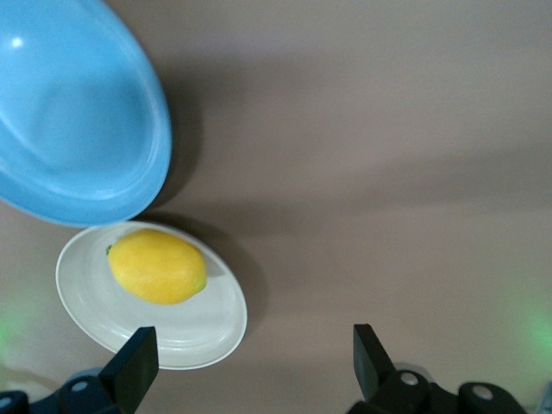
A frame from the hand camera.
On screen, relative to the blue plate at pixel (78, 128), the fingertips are lower.
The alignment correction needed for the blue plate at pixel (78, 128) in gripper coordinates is 150mm left and 111mm up.
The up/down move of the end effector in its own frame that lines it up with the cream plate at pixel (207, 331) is 107mm down.
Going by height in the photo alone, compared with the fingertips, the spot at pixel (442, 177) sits higher.
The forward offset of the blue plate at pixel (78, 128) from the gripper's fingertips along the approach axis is 120mm.
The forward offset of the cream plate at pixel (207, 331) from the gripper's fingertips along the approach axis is 210mm.
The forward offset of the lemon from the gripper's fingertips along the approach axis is 120mm.
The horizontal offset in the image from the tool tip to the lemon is 91mm left.
